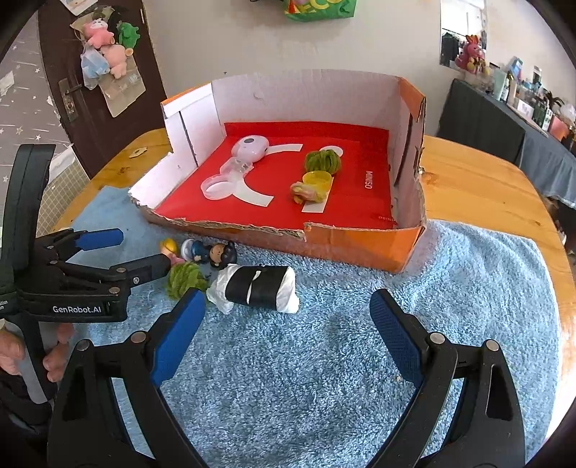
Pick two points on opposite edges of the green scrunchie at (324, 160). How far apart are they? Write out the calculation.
Physical size ≈ 4.0 cm
Edge pixels: (305, 159), (341, 163)
Size in pixels = √((341 - 305)² + (163 - 159)²) = 36 px
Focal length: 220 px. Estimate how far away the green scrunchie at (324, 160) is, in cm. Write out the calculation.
Depth = focal length × physical size / size in pixels = 220 × 4.0 / 36 = 24.4 cm
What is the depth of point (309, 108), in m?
0.276
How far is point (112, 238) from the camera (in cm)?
18.8
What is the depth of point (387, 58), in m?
0.795
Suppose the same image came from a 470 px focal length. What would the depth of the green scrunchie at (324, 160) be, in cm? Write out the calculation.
Depth = focal length × physical size / size in pixels = 470 × 4.0 / 36 = 52.2 cm
